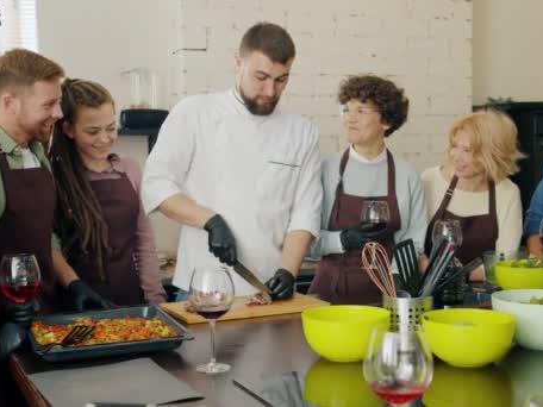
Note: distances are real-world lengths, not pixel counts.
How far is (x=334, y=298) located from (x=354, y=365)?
31.5 inches

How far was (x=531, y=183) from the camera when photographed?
5.04 meters

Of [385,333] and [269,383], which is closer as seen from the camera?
[385,333]

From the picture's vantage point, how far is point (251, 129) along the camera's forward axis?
2913mm

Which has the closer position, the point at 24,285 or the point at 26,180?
the point at 24,285

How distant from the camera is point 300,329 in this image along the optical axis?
2.04m

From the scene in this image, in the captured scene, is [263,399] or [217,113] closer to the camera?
[263,399]

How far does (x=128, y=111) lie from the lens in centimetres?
438

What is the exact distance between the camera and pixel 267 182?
2.88 meters

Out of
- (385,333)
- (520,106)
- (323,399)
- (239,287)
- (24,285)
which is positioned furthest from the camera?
(520,106)

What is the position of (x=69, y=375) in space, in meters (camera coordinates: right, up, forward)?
(-0.43, -0.36, 1.65)

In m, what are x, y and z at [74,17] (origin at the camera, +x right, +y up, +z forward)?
(-1.13, 1.07, 4.49)

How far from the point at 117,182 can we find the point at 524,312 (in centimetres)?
159

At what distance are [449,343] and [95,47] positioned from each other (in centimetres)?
347

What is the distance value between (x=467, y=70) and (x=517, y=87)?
73cm

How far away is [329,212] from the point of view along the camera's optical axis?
9.99 feet

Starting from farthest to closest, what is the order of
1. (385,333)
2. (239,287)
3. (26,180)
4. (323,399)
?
1. (239,287)
2. (26,180)
3. (323,399)
4. (385,333)

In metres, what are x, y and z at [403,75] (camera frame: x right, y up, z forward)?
(0.87, 0.85, 5.10)

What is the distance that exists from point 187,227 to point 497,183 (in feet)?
4.31

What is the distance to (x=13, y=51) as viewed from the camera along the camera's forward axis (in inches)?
96.2

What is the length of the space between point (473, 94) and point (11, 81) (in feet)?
13.1

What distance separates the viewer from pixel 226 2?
4.59 m

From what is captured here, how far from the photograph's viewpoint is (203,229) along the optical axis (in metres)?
2.71
